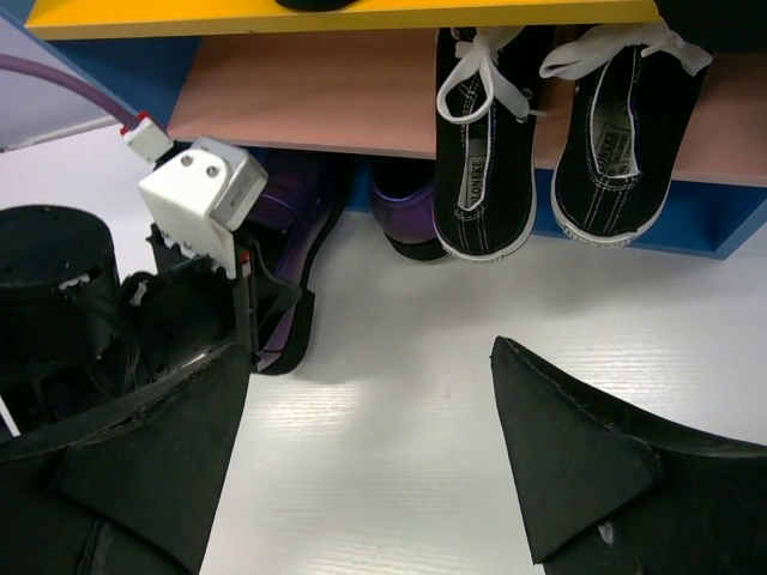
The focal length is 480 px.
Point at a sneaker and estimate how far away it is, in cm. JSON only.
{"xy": [488, 80], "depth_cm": 25.2}
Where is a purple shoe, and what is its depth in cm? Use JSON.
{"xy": [403, 182], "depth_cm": 38.2}
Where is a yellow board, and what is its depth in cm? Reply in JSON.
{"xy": [163, 18], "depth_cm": 27.7}
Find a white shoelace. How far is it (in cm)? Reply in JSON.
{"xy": [577, 59], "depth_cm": 23.9}
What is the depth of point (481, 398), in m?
0.428
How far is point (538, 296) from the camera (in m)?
0.437
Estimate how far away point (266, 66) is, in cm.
42.4
